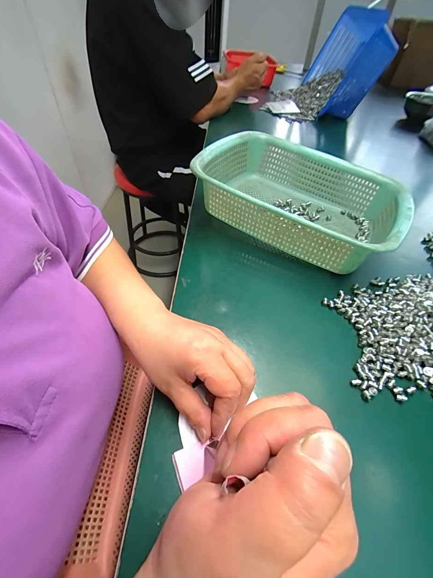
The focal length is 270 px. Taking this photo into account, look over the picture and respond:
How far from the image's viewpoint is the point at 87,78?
1442 millimetres

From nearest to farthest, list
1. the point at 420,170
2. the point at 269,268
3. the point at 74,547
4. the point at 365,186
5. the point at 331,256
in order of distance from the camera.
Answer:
the point at 74,547, the point at 331,256, the point at 269,268, the point at 365,186, the point at 420,170

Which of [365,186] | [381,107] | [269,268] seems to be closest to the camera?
[269,268]

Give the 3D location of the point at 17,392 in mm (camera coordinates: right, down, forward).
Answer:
(-116, 61, 161)

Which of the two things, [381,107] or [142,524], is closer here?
[142,524]

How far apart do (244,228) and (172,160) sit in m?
0.650

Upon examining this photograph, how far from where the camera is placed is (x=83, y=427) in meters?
0.204

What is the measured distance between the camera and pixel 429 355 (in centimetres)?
28.6

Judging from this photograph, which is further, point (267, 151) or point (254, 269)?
point (267, 151)

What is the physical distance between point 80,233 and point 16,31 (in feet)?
4.933

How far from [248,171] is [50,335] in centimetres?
45.6

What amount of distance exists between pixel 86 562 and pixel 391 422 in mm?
324

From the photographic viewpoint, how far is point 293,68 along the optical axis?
1.480m

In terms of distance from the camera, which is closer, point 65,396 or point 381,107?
point 65,396

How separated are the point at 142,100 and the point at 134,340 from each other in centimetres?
85.5

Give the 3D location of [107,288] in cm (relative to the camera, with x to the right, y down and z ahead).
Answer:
(-10.8, -0.1, 27.4)

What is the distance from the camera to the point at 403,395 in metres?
0.262

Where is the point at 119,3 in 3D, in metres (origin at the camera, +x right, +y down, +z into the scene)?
(-0.236, -0.692, 0.673)

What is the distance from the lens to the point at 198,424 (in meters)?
0.219

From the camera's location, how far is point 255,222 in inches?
15.01

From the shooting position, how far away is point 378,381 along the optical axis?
27.1 cm

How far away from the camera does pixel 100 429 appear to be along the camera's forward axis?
0.223 metres

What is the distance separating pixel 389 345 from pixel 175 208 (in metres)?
1.036
